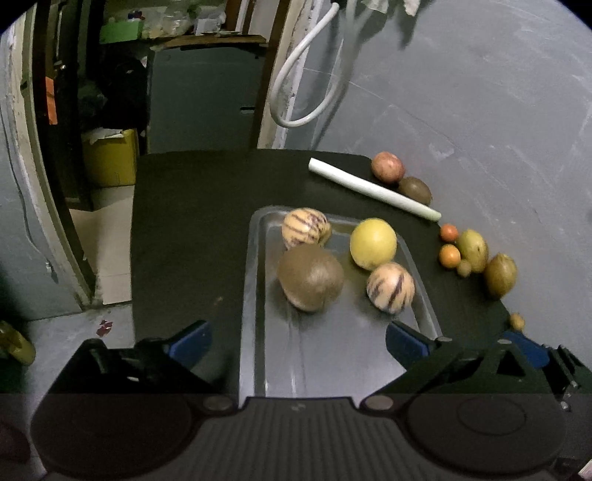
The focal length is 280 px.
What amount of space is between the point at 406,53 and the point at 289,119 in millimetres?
385

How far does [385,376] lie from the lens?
0.231 m

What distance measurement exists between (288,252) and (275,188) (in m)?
0.171

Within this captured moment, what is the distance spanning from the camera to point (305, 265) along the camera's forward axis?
0.241 meters

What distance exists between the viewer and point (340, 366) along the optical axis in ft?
0.755

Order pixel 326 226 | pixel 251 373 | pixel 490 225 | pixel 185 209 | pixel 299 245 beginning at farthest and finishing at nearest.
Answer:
pixel 490 225, pixel 185 209, pixel 326 226, pixel 299 245, pixel 251 373

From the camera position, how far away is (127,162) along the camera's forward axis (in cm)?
125.6

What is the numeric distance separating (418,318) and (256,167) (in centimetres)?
32.6

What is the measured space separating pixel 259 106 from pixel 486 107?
650mm

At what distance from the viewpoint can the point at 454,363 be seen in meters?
0.083

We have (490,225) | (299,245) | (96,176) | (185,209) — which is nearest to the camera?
(299,245)

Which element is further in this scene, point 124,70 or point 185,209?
point 124,70

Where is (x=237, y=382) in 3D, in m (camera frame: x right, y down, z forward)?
(-0.050, 0.098, 0.199)

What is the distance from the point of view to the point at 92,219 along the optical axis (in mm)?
1152

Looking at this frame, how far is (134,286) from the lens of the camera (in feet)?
0.753

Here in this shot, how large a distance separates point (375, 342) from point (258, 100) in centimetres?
78.8

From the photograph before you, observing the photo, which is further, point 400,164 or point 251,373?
point 400,164

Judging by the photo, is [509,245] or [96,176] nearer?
[509,245]

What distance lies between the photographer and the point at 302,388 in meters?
0.207

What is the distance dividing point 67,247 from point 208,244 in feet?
2.605

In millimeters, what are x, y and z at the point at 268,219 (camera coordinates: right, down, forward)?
(-39, -47, 329)

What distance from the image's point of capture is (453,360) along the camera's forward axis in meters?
0.082

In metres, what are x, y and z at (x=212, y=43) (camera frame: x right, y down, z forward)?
(-0.314, -0.769, 0.729)
